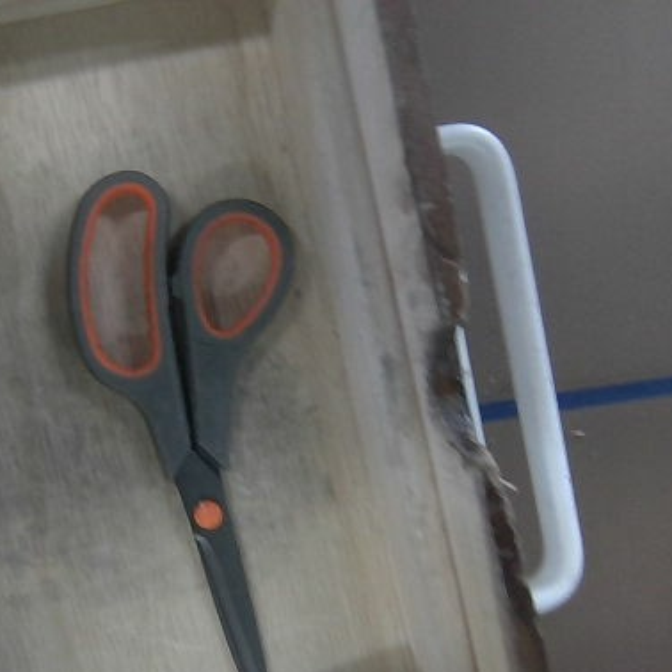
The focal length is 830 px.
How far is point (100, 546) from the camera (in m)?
0.291
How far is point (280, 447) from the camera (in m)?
0.299
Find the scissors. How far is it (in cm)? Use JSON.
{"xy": [192, 310], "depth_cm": 28.0}
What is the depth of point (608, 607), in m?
0.435
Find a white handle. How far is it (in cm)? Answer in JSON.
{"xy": [470, 143], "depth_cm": 25.8}
